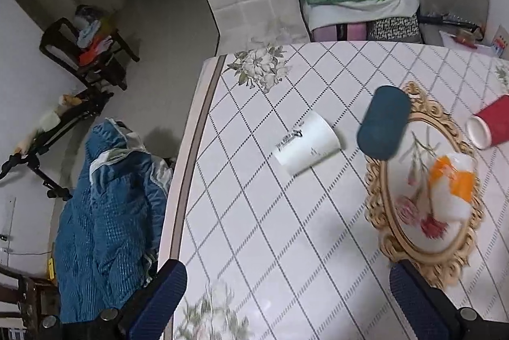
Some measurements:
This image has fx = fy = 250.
### Wiping the photo from its right edge toward its left edge, which gets reached sooner, the orange-and-white cup at x=451, y=186 or the white cup at x=307, y=150?
the orange-and-white cup

### If the white cup at x=307, y=150 slid into the orange-and-white cup at x=451, y=186, which way would the orange-and-white cup at x=451, y=186 get knocked from the camera's view, right or left?
right

